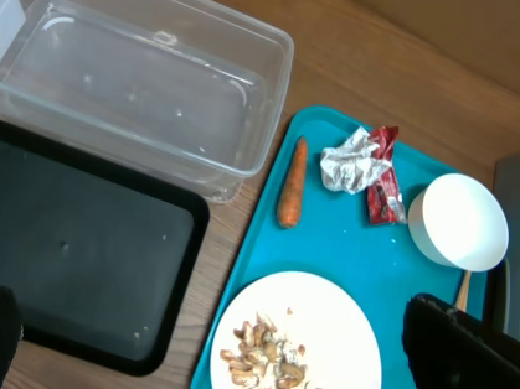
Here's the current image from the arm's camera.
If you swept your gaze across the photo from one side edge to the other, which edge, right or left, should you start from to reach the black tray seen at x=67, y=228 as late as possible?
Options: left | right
right
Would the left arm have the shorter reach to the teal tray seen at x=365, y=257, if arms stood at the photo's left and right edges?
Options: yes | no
no
